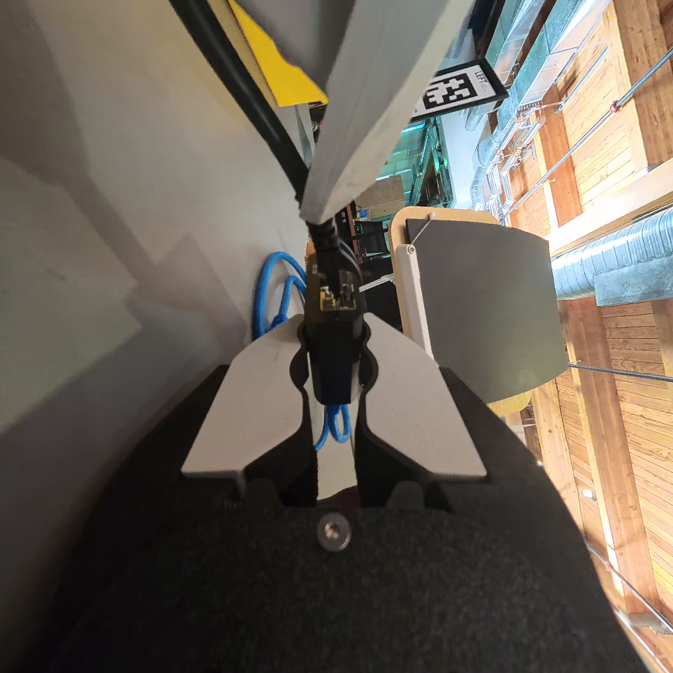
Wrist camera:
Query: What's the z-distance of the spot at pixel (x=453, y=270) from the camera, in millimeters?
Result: roughly 431 millimeters
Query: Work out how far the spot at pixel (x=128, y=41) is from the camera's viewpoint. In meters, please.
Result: roughly 0.105 meters
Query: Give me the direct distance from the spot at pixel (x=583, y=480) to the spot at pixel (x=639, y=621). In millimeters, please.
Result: roughly 1565 millimeters
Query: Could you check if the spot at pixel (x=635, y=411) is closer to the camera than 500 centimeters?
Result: yes
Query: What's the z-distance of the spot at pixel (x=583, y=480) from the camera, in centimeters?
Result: roughly 439.9 centimeters
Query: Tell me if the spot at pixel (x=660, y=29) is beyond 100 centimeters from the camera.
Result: yes
